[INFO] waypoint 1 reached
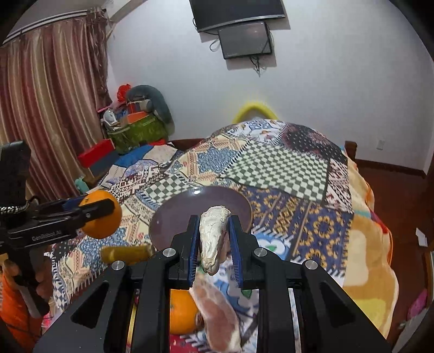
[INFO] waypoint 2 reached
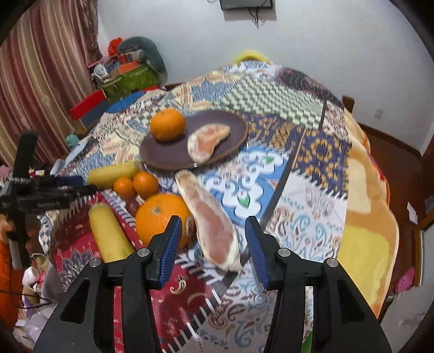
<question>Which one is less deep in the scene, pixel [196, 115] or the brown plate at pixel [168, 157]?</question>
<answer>That would be the brown plate at pixel [168, 157].</answer>
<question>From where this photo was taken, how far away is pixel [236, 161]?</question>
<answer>Roughly 9.2 inches.</answer>
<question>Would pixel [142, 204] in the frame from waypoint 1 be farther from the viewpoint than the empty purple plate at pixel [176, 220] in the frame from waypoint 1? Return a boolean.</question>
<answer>true</answer>
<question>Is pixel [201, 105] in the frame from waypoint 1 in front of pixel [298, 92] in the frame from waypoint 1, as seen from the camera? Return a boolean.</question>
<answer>false</answer>
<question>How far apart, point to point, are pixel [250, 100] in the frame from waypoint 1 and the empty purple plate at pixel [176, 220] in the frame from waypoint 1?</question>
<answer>My estimate is 50.1 inches.</answer>
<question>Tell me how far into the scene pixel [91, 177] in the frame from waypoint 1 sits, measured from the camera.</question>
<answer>37.9 inches, roughly.</answer>
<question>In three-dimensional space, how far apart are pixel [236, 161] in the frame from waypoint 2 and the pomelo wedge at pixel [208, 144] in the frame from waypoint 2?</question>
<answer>1.9 inches or so.</answer>
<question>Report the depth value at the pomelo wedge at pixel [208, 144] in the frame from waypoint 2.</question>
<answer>About 9.6 inches.</answer>
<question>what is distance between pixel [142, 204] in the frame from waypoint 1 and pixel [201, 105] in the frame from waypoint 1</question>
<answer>The distance is about 52.8 inches.</answer>
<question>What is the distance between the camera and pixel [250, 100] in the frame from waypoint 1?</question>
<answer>About 50.1 inches from the camera.</answer>
